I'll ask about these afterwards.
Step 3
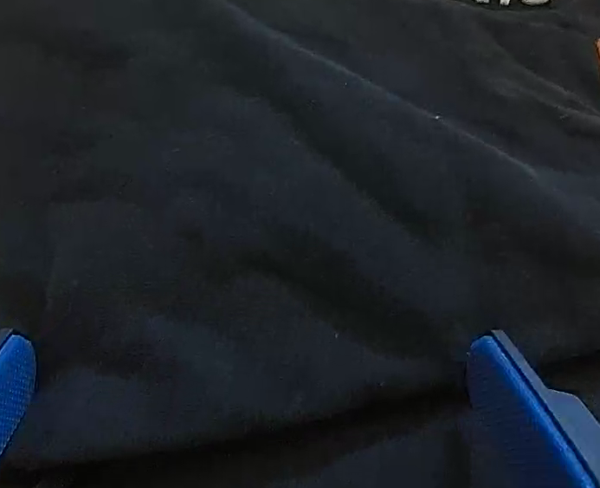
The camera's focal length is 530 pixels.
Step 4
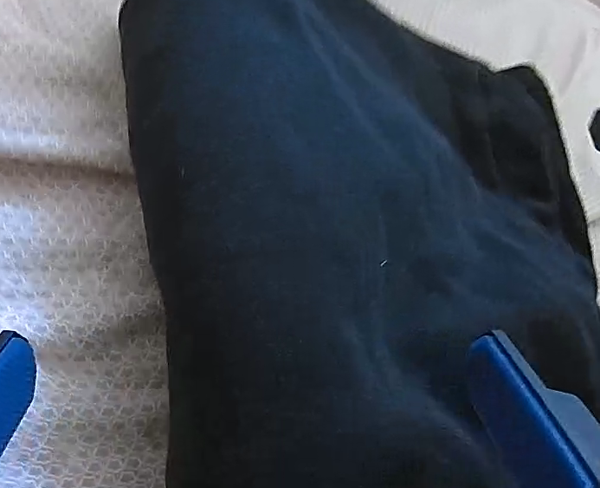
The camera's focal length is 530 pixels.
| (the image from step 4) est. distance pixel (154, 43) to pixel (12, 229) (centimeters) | 7.4 |
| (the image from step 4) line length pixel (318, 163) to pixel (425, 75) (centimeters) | 9.2 |
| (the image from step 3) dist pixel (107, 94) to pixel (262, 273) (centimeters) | 6.2 |
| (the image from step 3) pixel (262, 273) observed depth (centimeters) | 11.6 |
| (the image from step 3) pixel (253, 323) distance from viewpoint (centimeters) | 11.3 |
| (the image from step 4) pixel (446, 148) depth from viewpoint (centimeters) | 19.2 |
